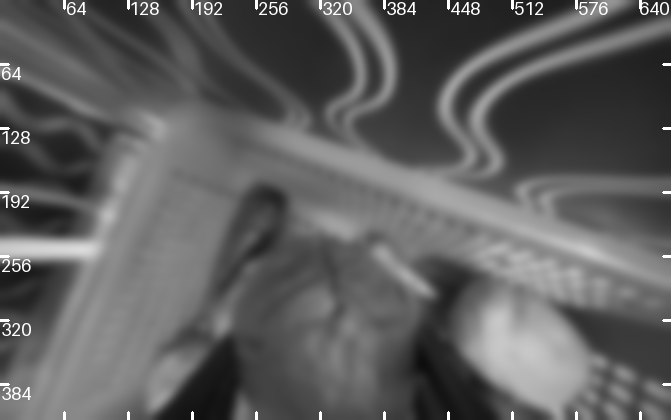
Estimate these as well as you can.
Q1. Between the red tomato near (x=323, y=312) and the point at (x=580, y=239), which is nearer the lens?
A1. the red tomato near (x=323, y=312)

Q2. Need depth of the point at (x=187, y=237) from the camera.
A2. 197mm

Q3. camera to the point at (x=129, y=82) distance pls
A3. 218mm

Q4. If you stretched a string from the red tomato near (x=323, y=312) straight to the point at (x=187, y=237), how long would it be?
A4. 171mm

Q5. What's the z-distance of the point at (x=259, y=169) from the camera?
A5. 200mm

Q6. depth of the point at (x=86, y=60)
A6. 207mm

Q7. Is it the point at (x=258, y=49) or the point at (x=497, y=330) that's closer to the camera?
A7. the point at (x=258, y=49)

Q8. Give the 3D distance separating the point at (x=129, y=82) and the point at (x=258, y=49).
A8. 219mm

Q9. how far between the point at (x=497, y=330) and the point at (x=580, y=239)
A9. 70mm

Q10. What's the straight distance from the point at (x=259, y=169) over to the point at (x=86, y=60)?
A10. 181mm

